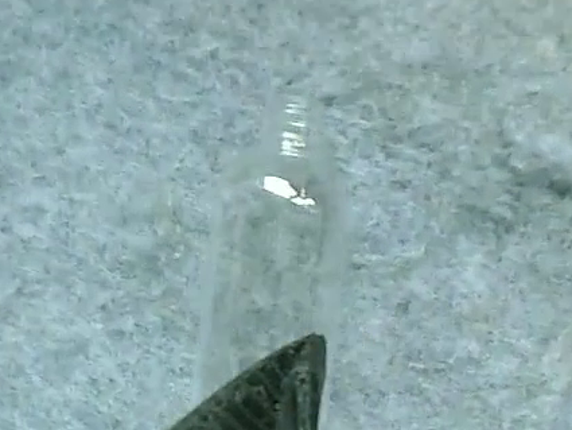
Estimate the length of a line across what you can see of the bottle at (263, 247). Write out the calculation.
Physical size ≈ 4.7 cm
Edges: (210, 245), (345, 251)
Apparent size = √((345 − 210)² + (251 − 245)²) = 135 px
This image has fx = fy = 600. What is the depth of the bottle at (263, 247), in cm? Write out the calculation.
Depth = focal length × physical size / apparent size = 600 × 4.7 / 135 = 20.9 cm
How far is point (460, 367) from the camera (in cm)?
19.8
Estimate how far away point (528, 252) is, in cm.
19.3
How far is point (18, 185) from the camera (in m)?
0.22
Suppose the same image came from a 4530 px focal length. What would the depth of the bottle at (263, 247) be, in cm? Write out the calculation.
Depth = focal length × physical size / apparent size = 4530 × 4.7 / 135 = 157.7 cm
